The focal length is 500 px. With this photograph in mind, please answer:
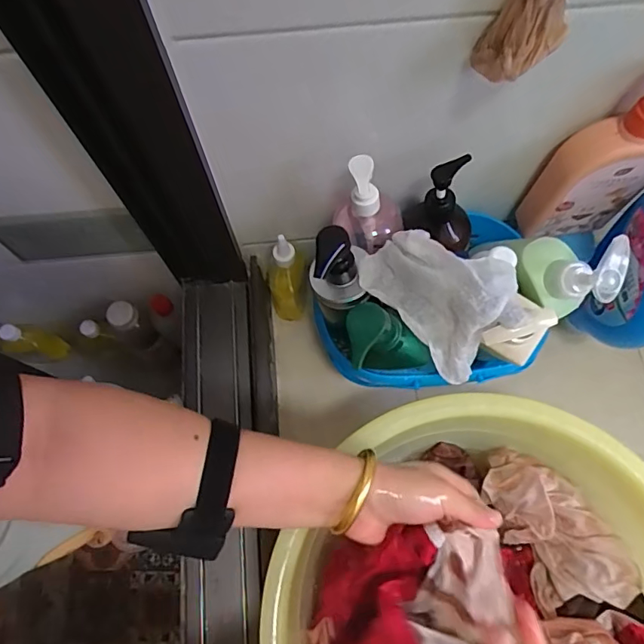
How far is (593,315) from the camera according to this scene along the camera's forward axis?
1.858 ft

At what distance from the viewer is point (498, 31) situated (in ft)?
1.148

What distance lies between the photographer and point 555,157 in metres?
0.507

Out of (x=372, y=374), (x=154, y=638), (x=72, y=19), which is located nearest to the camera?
(x=72, y=19)

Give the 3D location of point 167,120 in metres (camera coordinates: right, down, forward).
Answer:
(-0.117, -0.152, 0.378)

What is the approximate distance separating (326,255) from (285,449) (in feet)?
0.542

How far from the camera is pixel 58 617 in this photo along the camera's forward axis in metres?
0.743

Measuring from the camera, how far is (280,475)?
0.342m

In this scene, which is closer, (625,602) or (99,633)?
(625,602)

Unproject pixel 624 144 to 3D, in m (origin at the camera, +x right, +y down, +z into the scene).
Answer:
(0.270, -0.158, 0.447)

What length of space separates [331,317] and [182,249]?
182 mm

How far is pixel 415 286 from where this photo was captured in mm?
438

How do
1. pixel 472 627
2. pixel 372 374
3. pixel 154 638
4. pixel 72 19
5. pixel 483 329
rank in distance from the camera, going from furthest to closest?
1. pixel 154 638
2. pixel 372 374
3. pixel 483 329
4. pixel 472 627
5. pixel 72 19

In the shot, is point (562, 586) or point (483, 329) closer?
point (483, 329)

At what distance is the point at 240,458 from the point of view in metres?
0.342

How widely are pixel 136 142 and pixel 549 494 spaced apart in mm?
492

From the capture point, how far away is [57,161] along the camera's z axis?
1.424 ft

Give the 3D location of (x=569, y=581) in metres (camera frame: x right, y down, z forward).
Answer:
(0.235, 0.246, 0.476)

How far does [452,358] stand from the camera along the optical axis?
0.447 m

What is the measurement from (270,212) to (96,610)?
0.659m

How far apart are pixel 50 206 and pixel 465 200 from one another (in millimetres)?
432

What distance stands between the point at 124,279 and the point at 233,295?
154mm

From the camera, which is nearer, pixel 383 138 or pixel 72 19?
pixel 72 19
